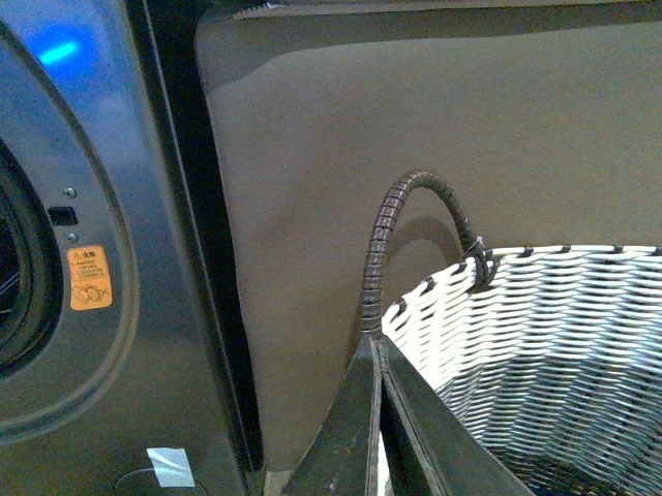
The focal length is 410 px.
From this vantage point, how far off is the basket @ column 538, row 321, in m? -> roughly 0.343 m
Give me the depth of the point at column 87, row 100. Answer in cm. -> roughly 25.3 cm
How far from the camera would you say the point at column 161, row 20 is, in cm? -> roughly 25.6 cm
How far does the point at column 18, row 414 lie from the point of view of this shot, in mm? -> roughly 394 mm
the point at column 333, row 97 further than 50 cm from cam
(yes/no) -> no
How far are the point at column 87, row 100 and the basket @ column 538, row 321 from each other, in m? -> roughly 0.370 m
